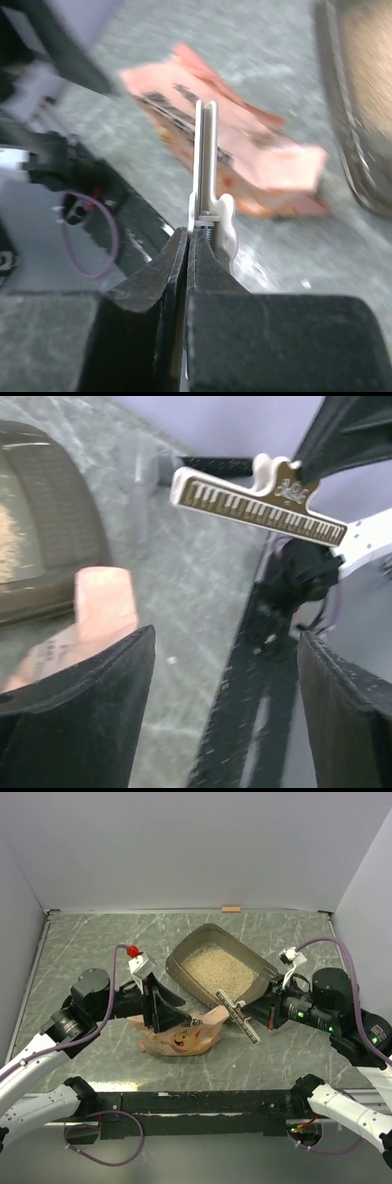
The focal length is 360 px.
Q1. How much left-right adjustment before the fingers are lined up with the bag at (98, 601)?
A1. 11.2 centimetres left

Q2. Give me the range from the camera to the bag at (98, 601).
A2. roughly 29.6 centimetres

